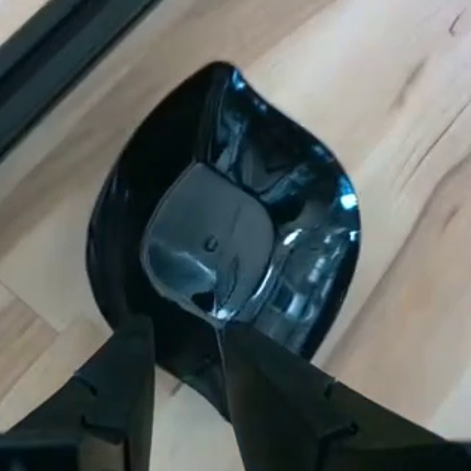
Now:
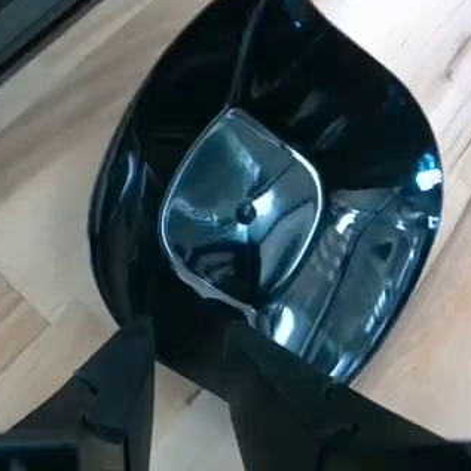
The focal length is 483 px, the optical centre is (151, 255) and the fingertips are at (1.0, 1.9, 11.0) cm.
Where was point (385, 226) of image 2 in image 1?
[317, 241]
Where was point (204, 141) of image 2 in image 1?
[174, 192]
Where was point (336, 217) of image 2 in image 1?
[283, 237]
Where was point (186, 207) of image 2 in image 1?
[163, 241]
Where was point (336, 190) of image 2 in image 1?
[280, 221]
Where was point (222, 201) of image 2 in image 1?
[191, 236]
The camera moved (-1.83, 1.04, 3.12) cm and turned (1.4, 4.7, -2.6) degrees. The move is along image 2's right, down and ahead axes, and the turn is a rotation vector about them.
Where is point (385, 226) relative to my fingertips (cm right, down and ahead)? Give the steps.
In image 1: (317, 241)
Lens distortion: small
With the camera's turn undone = (317, 241) rotated by (-1.4, -4.7, 2.6) degrees = (274, 259)
Shift in x = 274 − 385 = -111 px
Pixels from centre = 274 − 151 = 123 px
Depth = (focal length × move right − pixels from centre × move ahead) / shift = (483 × (-1.83) − 123 × 3.12) / (-111) = (-883.89 − 383.76) / (-111) = -1267.65 / (-111) = 11.4 cm
Right of the camera = (x − centre x) × depth / focal length = (385 − 151) × 11.4 / 483 = 5.5 cm
Down from the camera = (y − centre y) × depth / focal length = (226 − 255) × 11.4 / 483 = -0.7 cm
Offset = (right, down, depth) − fingertips = (5.5, -0.7, 11.4) − (1.0, 1.9, 11.0) = (4.5, -2.6, 0.4) cm
Would the fingertips close on that exact spot? no
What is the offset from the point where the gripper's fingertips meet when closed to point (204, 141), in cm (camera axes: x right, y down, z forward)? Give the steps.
In image 1: (174, 192)
Lens distortion: small
With the camera's turn undone = (174, 192) rotated by (-1.4, -4.7, 2.6) degrees = (137, 204)
Shift in x = 137 − 204 = -67 px
Pixels from centre = 137 − 151 = -14 px
Depth = (focal length × move right − pixels from centre × move ahead) / shift = (483 × (-1.83) − (-14) × 3.12) / (-67) = (-883.89 − (-43.68)) / (-67) = -840.21 / (-67) = 12.5 cm
Right of the camera = (x − centre x) × depth / focal length = (204 − 151) × 12.5 / 483 = 1.4 cm
Down from the camera = (y − centre y) × depth / focal length = (141 − 255) × 12.5 / 483 = -3.0 cm
Offset = (right, down, depth) − fingertips = (1.4, -3.0, 12.5) − (1.0, 1.9, 11.0) = (0.4, -4.9, 1.5) cm
Would the fingertips close on that exact spot? no
